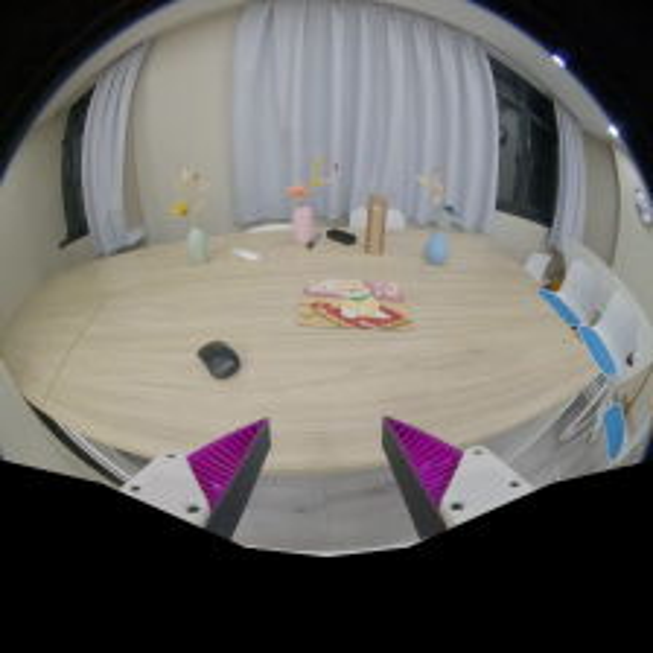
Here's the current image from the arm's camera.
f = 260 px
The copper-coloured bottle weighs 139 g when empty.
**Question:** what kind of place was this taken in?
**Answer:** It looks like an indoor meeting room with curtains, chairs and a big table.

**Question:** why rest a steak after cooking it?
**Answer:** Resting lets the juices settle back into the meat so fewer run out when you cut it.

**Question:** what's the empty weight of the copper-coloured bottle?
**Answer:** The copper-coloured bottle weighs 139 g empty.

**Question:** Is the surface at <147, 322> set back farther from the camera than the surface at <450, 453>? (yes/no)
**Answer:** Yes.

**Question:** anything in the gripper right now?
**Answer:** No, the jaws are open and there's nothing between them.

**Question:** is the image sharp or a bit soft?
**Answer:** It's a bit soft, with fine details blurred.

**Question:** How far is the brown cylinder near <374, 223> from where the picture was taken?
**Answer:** 0.788 meters.

